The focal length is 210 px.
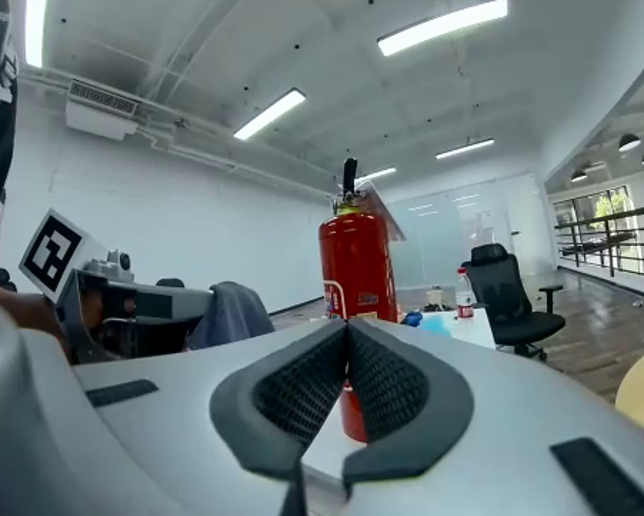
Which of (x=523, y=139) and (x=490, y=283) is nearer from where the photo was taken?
(x=490, y=283)

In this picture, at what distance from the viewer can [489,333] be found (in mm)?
605

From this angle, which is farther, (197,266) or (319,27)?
(197,266)

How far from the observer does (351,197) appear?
1.240 ft

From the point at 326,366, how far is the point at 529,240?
5.58 m

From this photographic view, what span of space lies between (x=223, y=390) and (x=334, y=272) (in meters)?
0.31

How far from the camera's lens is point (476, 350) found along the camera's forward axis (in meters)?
0.07

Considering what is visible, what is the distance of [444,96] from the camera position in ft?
9.24

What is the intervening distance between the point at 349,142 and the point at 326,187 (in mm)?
1325

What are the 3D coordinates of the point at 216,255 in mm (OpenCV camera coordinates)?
(-1851, -5, 3685)

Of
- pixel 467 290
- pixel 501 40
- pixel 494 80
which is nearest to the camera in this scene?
pixel 467 290

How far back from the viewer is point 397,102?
3095mm

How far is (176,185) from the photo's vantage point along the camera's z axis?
312.4cm

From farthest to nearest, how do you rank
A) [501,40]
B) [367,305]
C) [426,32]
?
[501,40], [426,32], [367,305]

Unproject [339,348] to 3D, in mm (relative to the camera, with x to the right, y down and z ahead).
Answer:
(8, 45, 107)

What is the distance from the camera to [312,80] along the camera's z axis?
101.76 inches

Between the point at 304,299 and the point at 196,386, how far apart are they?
5.16 metres

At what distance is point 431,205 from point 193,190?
5235 mm

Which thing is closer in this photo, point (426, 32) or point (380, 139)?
point (426, 32)

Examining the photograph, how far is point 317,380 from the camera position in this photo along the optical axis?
0.309 ft

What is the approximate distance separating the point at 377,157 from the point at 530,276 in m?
4.72

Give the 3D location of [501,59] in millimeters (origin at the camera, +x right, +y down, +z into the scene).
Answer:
(2723, -2921, 1702)

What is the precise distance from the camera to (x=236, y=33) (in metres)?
1.63
